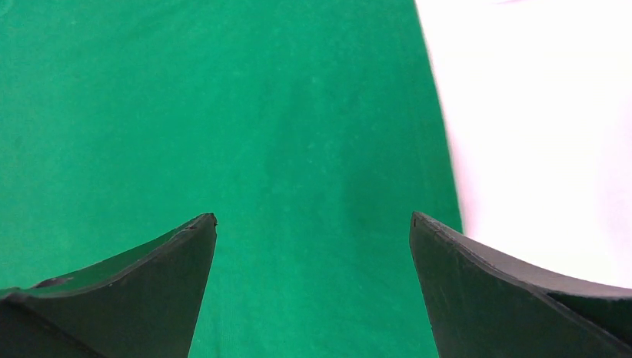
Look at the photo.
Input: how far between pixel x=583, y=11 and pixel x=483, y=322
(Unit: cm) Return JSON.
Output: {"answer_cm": 21.8}
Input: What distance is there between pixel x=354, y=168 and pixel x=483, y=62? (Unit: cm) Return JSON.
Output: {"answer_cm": 10.8}
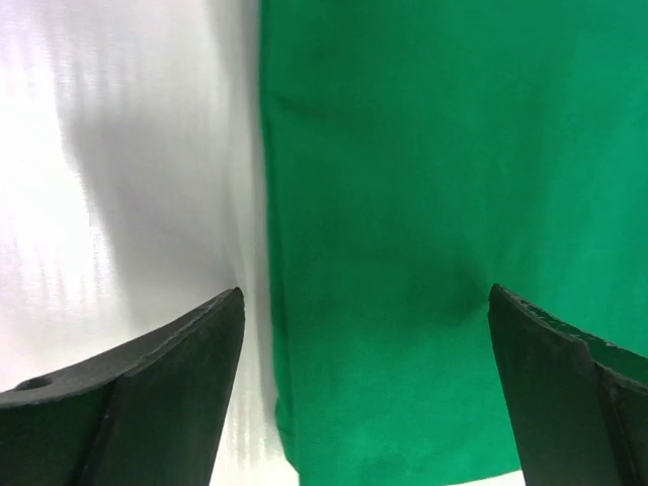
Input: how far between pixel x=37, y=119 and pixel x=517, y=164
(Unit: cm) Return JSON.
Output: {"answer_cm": 14.5}
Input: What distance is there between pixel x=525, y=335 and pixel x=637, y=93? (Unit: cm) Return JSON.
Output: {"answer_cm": 10.9}
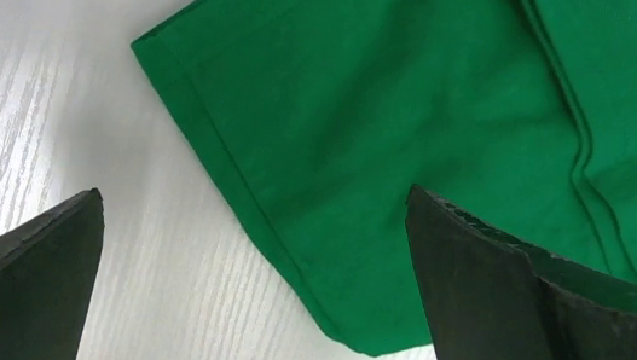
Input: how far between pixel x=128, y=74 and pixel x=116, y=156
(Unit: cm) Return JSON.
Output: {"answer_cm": 3.2}
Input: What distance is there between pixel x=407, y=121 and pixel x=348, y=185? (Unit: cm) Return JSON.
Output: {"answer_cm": 3.7}
